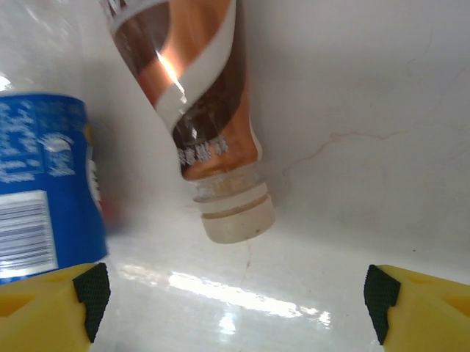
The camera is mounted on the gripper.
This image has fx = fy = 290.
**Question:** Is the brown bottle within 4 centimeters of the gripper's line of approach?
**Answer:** no

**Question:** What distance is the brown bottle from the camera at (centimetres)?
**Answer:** 9.7 centimeters

